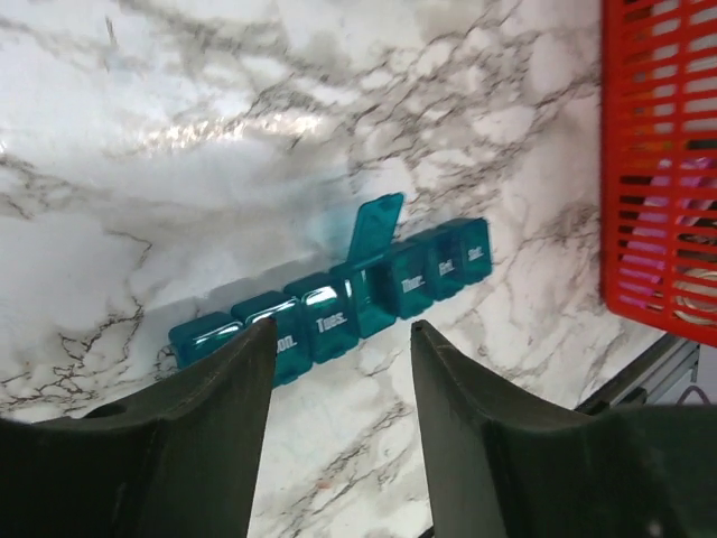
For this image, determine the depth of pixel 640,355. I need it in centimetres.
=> About 56.6 centimetres.
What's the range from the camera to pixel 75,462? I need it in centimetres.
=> Approximately 4.8 centimetres.
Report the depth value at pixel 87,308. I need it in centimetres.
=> Roughly 17.0 centimetres.
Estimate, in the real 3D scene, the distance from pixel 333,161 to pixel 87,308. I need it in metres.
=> About 0.132 metres apart.
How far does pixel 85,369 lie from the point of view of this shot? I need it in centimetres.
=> It's 17.3 centimetres away.
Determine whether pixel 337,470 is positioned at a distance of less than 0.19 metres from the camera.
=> No.
